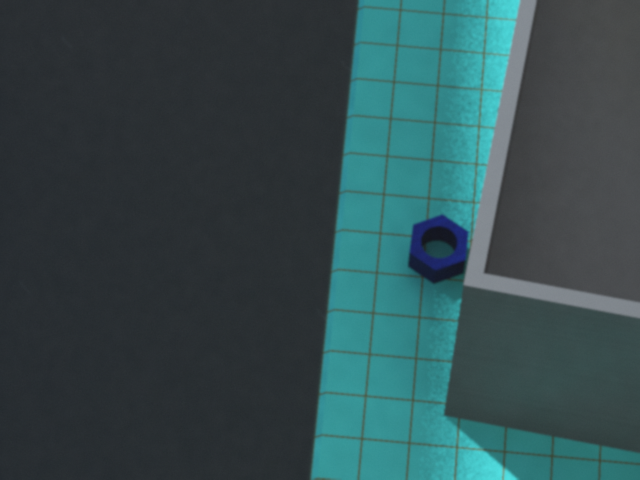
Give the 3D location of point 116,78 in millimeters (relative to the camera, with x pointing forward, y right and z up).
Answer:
(1724, -140, 111)

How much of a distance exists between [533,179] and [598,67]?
0.045 meters

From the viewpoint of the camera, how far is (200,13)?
175.2 centimetres

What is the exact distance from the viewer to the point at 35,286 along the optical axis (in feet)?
5.386

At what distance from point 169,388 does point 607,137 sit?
0.897 meters

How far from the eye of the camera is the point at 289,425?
1596 millimetres

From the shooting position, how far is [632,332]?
2.076 feet

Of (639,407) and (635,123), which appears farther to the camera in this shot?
(635,123)

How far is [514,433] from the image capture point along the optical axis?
2.271 feet

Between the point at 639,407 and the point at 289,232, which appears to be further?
the point at 289,232

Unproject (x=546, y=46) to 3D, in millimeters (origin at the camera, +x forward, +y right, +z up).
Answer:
(753, 68, 58)

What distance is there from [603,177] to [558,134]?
0.019 metres

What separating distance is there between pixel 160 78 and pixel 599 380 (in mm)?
1092

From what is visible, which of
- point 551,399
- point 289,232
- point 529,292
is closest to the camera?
point 529,292

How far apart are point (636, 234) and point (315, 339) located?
0.913 m

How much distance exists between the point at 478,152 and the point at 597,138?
0.035 m

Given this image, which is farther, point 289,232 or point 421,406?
point 289,232

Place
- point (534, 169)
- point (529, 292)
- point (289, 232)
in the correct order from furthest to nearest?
point (289, 232), point (534, 169), point (529, 292)

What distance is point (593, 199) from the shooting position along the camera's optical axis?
72.7cm

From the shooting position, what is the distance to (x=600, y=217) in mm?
724

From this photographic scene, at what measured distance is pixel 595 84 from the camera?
0.746 m

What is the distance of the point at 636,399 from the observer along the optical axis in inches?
26.12

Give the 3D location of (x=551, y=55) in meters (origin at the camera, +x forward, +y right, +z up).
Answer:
(0.751, 0.069, 0.055)
